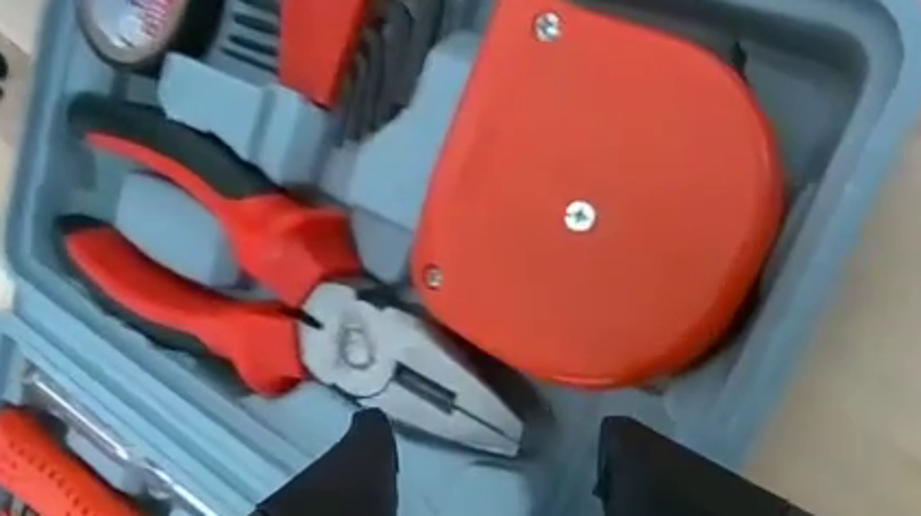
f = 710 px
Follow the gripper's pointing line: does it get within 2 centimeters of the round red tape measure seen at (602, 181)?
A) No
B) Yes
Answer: A) No
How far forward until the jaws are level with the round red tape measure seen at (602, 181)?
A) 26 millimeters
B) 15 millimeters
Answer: B) 15 millimeters
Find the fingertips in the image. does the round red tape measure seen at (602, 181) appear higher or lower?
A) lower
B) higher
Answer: B) higher
